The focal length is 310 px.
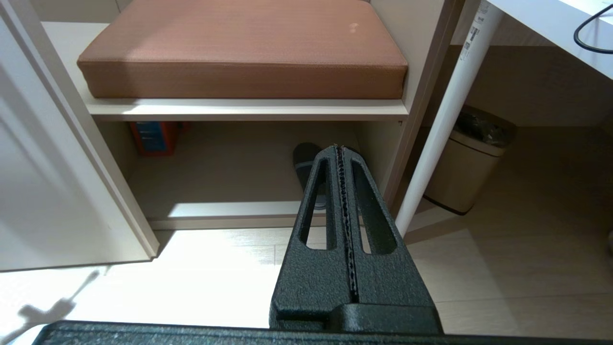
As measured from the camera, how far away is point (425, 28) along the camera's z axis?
587mm

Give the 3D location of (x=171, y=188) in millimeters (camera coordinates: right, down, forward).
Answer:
(-424, 42, 964)

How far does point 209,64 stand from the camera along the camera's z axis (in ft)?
2.066

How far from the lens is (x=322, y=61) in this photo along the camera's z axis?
2.131 ft

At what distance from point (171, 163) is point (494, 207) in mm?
1101

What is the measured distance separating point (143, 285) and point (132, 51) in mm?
580

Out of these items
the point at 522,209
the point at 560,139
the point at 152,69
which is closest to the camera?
the point at 152,69

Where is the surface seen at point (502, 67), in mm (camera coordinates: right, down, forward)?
(762, -415, 1187)

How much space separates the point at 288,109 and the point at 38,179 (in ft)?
1.719

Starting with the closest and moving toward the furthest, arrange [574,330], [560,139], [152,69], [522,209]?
[152,69] → [574,330] → [522,209] → [560,139]

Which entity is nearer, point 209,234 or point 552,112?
point 209,234

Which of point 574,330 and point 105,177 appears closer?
point 105,177

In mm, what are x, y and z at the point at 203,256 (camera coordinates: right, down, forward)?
(-295, 233, 879)

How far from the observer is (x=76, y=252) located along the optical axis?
0.793m

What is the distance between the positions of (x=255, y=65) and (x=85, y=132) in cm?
34.2

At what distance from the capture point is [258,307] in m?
0.786

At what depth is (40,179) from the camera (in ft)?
2.022

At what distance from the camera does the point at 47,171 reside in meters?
0.605

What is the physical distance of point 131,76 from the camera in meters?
0.636

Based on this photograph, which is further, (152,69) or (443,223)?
(443,223)

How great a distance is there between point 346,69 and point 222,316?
65.7cm

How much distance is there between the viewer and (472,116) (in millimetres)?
875

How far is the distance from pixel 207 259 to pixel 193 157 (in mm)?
362
